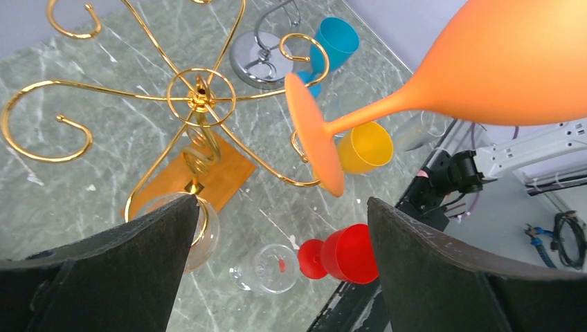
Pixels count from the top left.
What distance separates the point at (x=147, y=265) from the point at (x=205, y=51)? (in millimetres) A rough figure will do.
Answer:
627 mm
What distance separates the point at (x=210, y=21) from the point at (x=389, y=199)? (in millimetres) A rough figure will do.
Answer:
573 mm
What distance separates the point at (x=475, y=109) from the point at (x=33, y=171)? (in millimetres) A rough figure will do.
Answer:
591 mm
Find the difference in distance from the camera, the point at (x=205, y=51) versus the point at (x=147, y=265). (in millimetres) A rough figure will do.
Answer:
542 mm
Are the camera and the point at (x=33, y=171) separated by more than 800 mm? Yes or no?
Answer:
No
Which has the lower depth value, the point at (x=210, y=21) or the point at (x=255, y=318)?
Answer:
The point at (x=255, y=318)
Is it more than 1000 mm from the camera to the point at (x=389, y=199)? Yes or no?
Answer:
No
